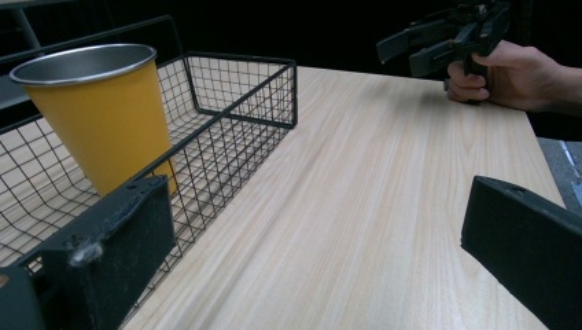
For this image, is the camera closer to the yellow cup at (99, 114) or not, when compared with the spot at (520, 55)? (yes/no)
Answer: Yes
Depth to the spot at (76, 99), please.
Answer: About 16.9 cm
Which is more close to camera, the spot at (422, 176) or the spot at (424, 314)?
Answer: The spot at (424, 314)
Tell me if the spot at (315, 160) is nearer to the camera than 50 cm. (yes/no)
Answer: Yes
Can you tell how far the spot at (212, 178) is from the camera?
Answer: About 27.7 cm
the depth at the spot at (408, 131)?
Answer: About 33.6 cm
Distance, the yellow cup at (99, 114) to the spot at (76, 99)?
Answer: About 1.4 cm
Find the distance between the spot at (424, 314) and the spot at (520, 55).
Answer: About 29.8 cm
